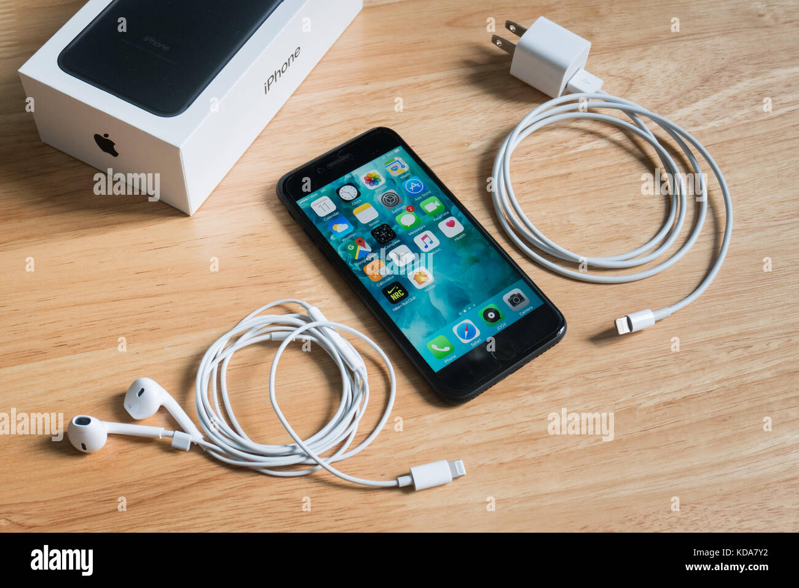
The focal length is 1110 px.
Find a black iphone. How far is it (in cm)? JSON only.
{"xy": [421, 265], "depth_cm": 53.4}
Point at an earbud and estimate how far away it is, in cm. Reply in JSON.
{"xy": [100, 431], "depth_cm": 48.7}
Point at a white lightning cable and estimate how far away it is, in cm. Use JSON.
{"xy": [568, 74], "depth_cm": 58.6}
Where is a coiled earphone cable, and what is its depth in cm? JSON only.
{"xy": [330, 433], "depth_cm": 50.0}
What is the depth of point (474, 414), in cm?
51.2
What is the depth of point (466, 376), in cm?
51.1
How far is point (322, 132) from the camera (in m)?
0.57
